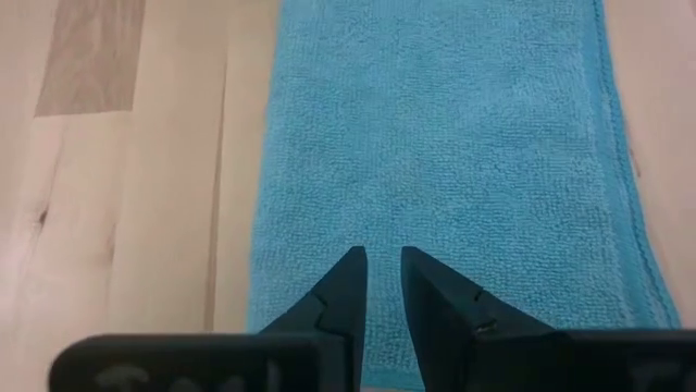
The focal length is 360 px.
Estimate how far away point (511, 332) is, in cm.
5.8
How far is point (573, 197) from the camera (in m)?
0.142
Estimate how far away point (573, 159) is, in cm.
14.6
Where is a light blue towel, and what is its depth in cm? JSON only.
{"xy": [448, 151], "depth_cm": 14.9}
